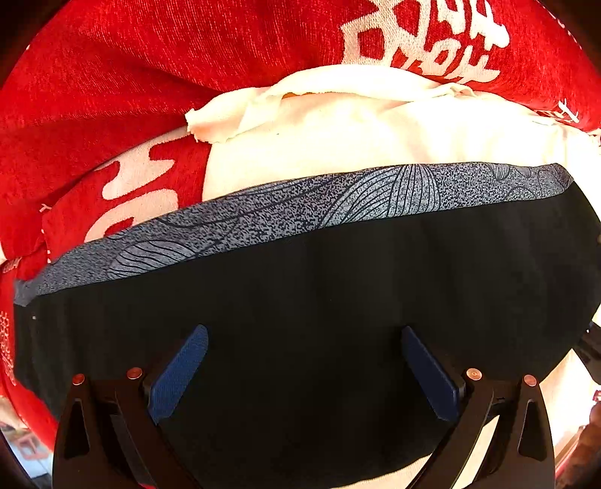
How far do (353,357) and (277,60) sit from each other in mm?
227

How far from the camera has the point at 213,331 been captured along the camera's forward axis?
12.1 cm

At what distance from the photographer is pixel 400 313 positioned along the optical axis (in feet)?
0.383

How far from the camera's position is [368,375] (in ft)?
0.356

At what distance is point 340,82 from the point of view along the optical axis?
0.159m

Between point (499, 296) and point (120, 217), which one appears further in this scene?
point (120, 217)

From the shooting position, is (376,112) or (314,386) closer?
(314,386)

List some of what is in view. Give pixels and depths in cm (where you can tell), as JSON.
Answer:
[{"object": "black pants", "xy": [319, 301], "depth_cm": 12.1}, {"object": "cream sheet", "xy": [376, 139]}, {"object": "grey-blue patterned band", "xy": [301, 211]}]

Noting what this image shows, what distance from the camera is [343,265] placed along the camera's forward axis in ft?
0.408

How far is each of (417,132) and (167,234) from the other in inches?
8.55

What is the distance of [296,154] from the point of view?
6.43 inches

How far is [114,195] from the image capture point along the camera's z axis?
18.4 centimetres

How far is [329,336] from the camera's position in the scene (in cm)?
11.6

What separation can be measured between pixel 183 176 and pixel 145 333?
13.2 centimetres

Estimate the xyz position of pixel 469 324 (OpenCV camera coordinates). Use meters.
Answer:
(0.104, 0.043, 0.111)

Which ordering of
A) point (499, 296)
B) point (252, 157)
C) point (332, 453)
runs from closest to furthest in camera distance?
point (332, 453) → point (499, 296) → point (252, 157)

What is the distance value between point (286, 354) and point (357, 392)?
0.044 meters

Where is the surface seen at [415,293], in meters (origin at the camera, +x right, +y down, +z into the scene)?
(0.065, 0.022, 0.119)
